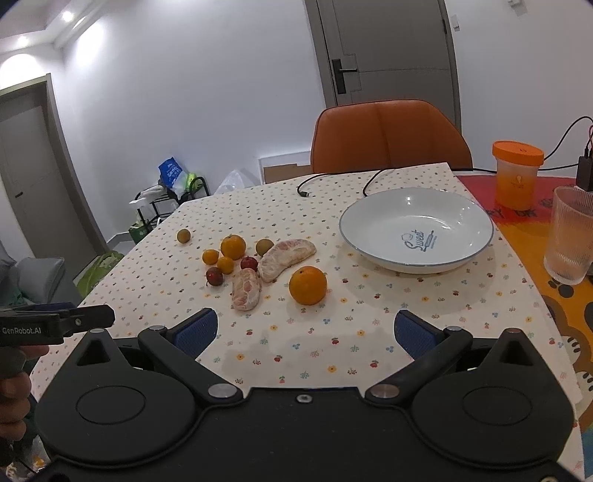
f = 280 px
Prompt: Suppose something hits the brown fruit near [184, 235] on the side opposite the big orange near [308, 284]. Does the brown fruit near [184, 235] move right or left in the image?
Response: Right.

Prompt: A crop window starts centred on the image; to move it farther from the brown fruit near [184, 235], should it slide right or left?
Response: Right.

Prompt: If a person looks straight into the lens, is the big orange near [308, 284] on their right side relative to the orange-lidded jar near [517, 178]?
Response: Yes.

Prompt: If the items were numbered upward starting from the bottom of the picture, which of the big orange near [308, 284] or the orange-lidded jar near [517, 178] gets the larger number?
Response: The orange-lidded jar.

